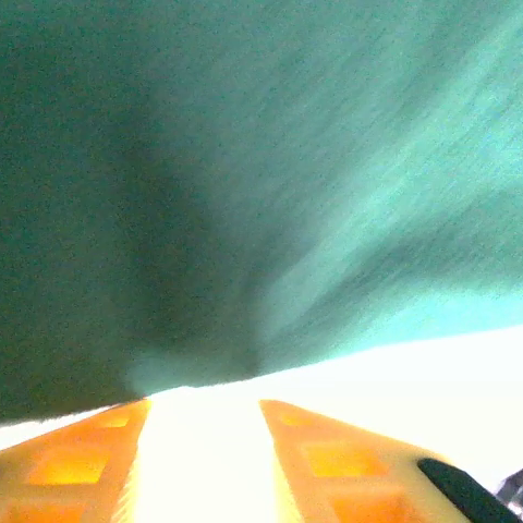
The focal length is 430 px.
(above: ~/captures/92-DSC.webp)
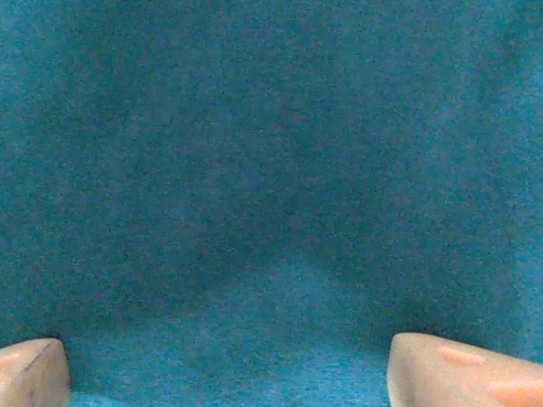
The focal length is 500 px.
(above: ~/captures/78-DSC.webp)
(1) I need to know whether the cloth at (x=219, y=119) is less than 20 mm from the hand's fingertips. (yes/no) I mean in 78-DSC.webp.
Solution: no
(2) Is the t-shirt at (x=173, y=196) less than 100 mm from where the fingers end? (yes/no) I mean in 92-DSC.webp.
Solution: yes
